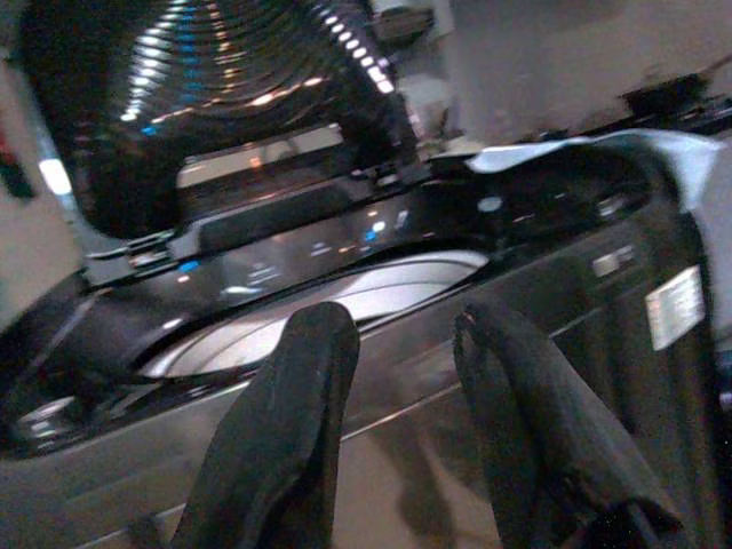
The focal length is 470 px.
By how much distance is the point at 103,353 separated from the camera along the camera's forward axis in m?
0.472

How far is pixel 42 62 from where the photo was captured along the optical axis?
53.0 centimetres

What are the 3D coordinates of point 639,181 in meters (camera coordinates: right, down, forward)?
(0.217, -0.074, 0.373)

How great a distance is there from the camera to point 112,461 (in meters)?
0.231

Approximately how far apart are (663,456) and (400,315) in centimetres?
28.8

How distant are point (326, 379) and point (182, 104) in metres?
0.586

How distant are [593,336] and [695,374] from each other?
14.1cm

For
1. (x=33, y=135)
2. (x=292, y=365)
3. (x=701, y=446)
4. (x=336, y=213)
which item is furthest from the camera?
(x=336, y=213)

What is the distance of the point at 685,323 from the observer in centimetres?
36.1

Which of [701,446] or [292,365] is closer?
[292,365]

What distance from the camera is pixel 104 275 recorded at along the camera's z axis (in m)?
0.577

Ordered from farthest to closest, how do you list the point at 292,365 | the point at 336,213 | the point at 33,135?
the point at 336,213, the point at 33,135, the point at 292,365

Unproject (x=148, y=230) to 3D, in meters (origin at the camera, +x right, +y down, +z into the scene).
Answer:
(-0.283, -0.055, 0.593)

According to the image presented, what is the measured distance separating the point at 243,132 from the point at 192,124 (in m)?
0.061

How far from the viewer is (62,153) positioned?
1.766 feet

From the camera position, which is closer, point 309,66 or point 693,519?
point 693,519

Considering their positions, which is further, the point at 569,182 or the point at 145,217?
the point at 145,217

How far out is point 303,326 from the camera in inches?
3.45

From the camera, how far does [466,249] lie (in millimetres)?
637

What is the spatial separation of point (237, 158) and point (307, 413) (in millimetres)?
592

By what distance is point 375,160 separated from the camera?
674mm

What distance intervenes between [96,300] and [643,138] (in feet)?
1.908

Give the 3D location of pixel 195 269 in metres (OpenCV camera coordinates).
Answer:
(-0.233, -0.006, 0.623)
